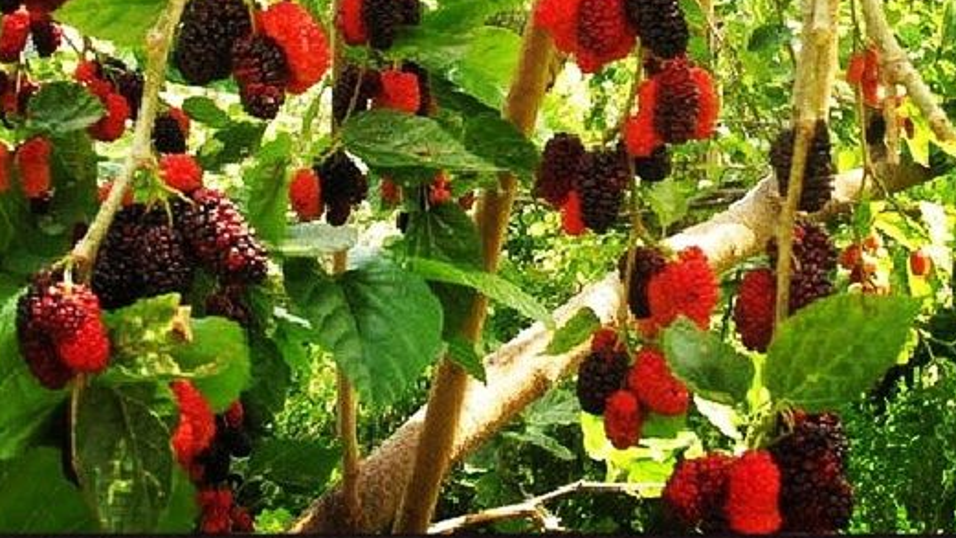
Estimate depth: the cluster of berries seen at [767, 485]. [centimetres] around 48.6 centimetres
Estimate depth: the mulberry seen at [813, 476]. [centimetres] around 49.4 centimetres
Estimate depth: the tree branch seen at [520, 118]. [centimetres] around 73.0 centimetres
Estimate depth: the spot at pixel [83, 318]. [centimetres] around 46.9 centimetres
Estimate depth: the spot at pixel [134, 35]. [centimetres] around 52.1 centimetres
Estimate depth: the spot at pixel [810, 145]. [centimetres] around 49.9 centimetres
